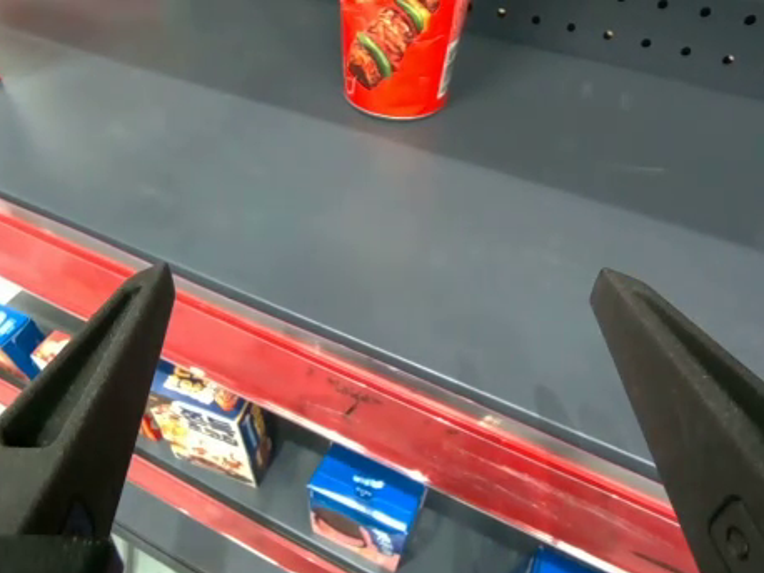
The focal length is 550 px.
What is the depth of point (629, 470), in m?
0.198
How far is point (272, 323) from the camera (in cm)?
23.8
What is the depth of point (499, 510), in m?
0.225
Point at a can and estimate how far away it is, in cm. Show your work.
Location: (401, 32)
Opposite edges: (344, 59), (454, 59)
Size in pixels = 454 - 344 = 110 px
Real size ≈ 6.3 cm
Distance = focal length × real size / size in pixels = 550 × 6.3 / 110 = 31.5 cm
